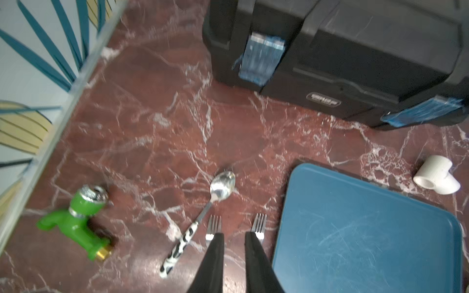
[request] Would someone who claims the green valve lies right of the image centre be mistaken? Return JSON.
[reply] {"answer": "yes"}
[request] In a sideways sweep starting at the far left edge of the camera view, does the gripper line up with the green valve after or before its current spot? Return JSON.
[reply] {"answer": "before"}
